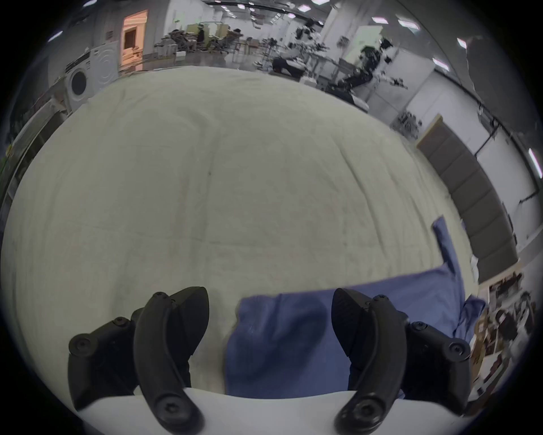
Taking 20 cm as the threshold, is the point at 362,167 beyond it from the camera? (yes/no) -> Yes.
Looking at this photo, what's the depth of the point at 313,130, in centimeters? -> 28.1 cm.
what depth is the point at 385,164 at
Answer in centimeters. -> 32.5 cm.
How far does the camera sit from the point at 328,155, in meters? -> 0.244 m.
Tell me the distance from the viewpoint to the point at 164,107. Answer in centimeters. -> 21.1 cm.
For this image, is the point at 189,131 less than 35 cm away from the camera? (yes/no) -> Yes.
